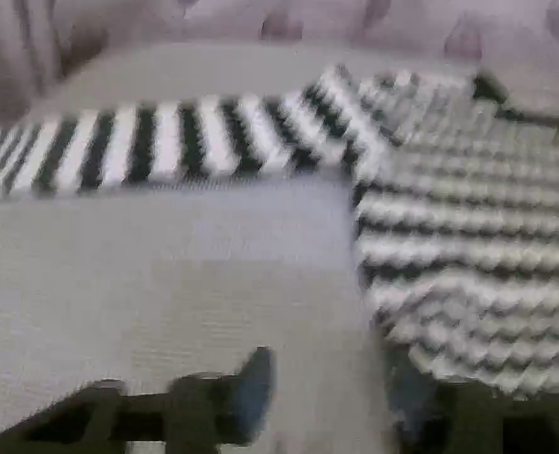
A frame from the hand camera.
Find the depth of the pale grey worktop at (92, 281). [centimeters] 25.9 centimeters
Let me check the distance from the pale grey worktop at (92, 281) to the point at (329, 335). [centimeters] 14.2 centimeters
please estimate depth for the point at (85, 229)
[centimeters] 29.3 centimeters
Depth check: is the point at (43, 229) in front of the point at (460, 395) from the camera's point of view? no
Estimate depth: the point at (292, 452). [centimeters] 18.4 centimeters
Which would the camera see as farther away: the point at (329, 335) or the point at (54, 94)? the point at (54, 94)
